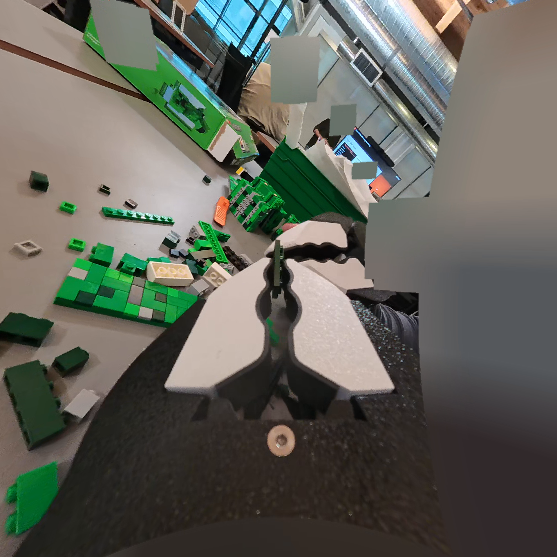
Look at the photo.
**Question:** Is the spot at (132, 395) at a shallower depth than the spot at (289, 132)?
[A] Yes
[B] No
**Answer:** A

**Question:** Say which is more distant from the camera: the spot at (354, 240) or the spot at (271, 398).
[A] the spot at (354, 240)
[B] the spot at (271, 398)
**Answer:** A

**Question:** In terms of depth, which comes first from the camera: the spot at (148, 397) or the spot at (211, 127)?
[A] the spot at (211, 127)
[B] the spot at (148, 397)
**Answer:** B

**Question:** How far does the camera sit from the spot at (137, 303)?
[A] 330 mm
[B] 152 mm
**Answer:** B

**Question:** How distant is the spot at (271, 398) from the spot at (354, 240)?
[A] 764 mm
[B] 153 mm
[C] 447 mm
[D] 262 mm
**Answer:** B

